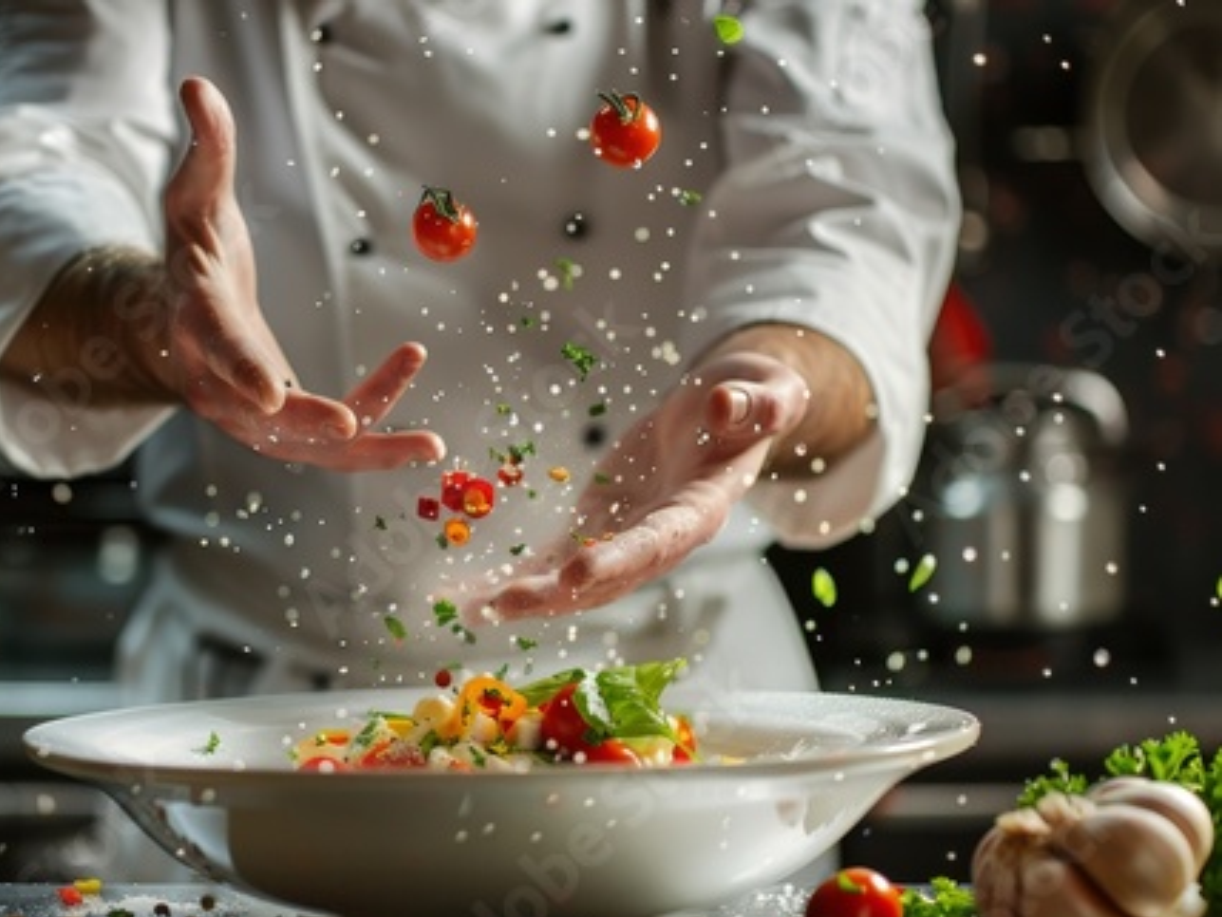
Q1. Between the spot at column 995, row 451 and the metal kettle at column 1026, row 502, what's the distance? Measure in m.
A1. 0.05

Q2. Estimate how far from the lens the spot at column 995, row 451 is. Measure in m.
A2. 2.58

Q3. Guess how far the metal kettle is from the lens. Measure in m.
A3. 2.56

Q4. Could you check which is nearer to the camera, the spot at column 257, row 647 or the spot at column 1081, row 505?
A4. spot at column 257, row 647

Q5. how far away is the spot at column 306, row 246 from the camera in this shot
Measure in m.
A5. 1.78

